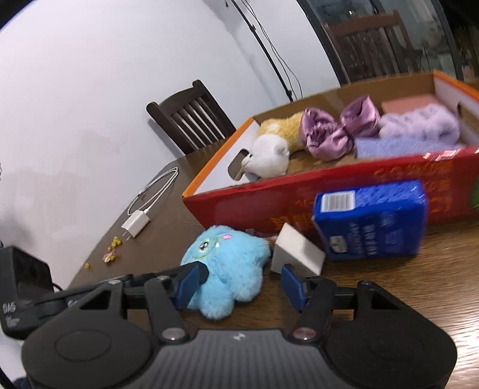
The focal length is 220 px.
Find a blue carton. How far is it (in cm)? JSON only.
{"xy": [374, 221], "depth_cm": 11.6}
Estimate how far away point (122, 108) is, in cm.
65.6
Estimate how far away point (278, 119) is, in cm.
31.9
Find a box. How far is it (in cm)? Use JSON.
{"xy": [328, 187], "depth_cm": 14.6}
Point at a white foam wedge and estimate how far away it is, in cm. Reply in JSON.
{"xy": [296, 254], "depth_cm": 15.6}
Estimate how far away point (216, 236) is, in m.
0.201
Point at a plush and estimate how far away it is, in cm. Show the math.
Pixel: (230, 266)
Edge pixels: (206, 318), (235, 230)
Span in the image = √((235 − 206)² + (318 − 230)²) = 93 px
True span ≈ 8.0 cm
Distance = focal length × true span / span in the image = 220 × 8.0 / 93 = 18.9 cm
